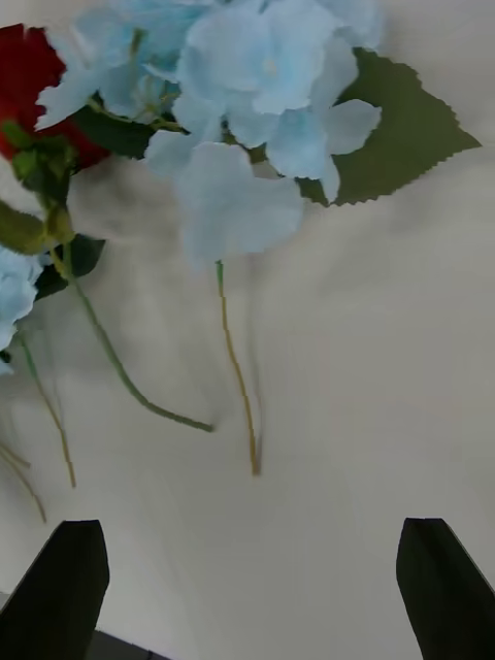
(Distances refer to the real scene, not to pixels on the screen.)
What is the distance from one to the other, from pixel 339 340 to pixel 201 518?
0.729ft

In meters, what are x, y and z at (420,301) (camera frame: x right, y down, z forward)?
(0.098, -0.016, 0.222)

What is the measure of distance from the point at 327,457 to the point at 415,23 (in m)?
0.251

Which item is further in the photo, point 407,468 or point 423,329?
point 407,468

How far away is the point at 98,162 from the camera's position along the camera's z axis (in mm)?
287

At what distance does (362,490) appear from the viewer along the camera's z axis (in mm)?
278

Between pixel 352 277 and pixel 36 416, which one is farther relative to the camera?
pixel 36 416

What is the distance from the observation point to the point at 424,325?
0.738 feet

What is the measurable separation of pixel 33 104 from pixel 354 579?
1.282 ft

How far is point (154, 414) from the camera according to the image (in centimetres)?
35.1

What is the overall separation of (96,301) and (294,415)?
0.618ft

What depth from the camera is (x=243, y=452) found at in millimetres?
317

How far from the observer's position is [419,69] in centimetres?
18.9

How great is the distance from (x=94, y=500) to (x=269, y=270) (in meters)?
0.340

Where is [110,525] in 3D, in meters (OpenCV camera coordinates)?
(-0.144, 0.213, 0.441)

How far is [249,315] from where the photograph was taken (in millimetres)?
276

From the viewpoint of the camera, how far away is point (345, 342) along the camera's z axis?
250 millimetres

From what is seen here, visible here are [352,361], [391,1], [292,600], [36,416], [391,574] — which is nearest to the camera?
[391,1]

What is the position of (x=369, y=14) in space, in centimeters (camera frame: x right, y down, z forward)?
(6.1, -15.1, 19.1)

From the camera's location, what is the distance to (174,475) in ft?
1.196

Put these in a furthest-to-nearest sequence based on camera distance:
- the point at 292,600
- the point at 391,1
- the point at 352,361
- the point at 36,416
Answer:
1. the point at 36,416
2. the point at 292,600
3. the point at 352,361
4. the point at 391,1

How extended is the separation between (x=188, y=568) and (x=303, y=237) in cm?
34.5
